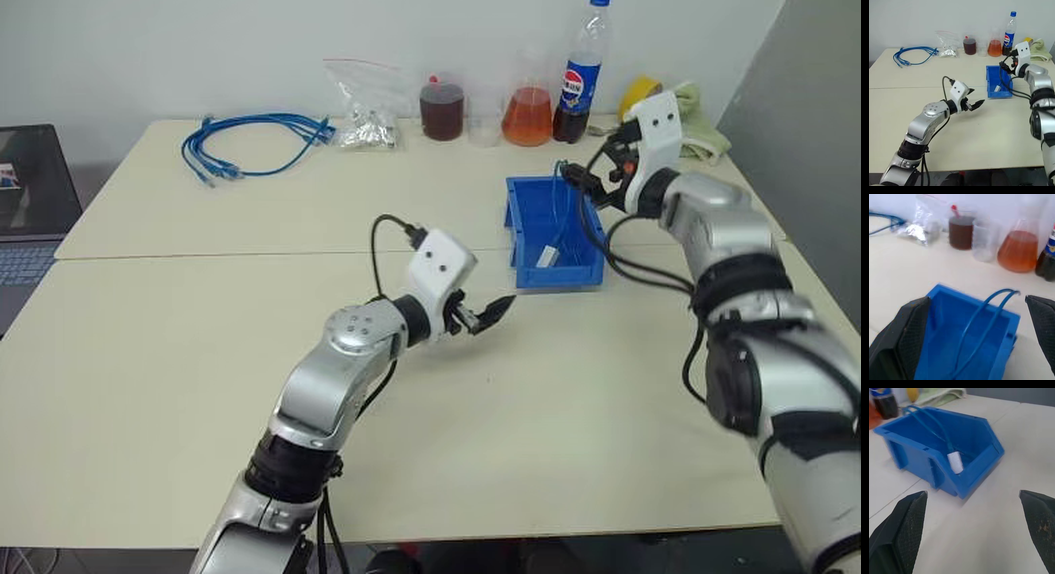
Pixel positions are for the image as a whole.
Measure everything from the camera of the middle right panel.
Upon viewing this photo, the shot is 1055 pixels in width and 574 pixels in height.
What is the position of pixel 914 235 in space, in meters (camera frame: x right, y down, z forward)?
(-0.154, -0.167, 0.494)

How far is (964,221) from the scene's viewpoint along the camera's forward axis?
0.432 meters

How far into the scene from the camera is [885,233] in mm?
536

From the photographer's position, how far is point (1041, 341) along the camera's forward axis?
0.083 metres

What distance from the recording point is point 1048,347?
0.250ft

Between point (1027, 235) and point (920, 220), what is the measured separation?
38.8cm

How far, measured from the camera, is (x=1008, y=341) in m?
0.162

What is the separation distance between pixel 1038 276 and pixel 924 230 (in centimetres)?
36.3

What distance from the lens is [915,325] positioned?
0.242 feet

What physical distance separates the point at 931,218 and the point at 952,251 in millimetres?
193

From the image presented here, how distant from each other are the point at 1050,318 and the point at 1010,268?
332 mm

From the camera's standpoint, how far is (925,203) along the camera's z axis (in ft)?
1.773

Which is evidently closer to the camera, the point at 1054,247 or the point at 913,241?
the point at 1054,247

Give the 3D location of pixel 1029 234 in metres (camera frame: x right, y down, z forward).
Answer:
(0.158, -0.122, 0.352)

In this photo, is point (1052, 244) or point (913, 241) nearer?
point (1052, 244)

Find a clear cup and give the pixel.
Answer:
(983,242)

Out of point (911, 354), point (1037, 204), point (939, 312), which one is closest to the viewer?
point (911, 354)

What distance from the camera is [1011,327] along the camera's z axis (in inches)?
6.75
